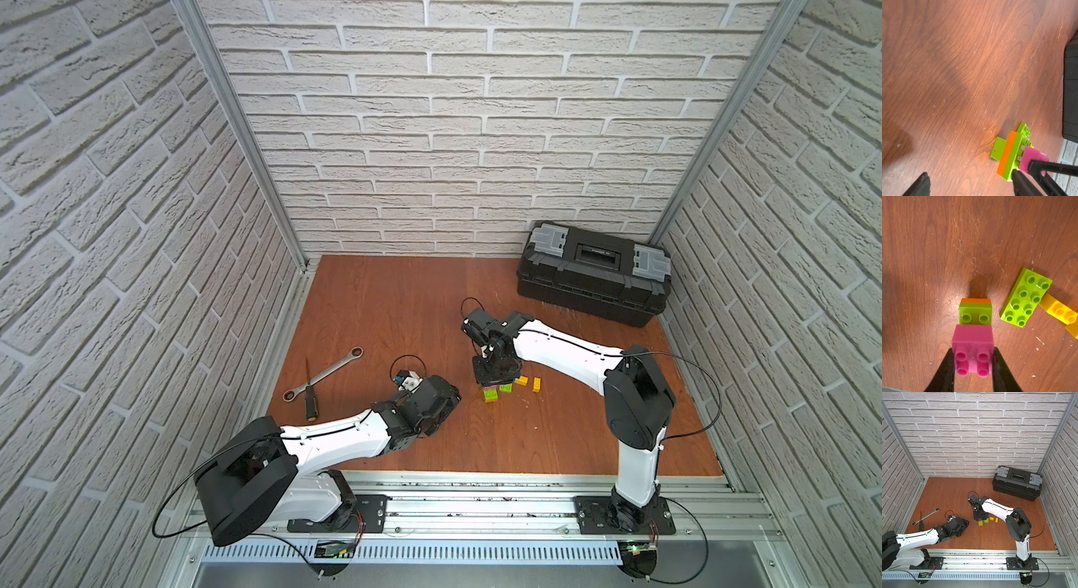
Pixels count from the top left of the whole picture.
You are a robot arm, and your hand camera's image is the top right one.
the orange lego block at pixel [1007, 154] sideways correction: right by 2 inches
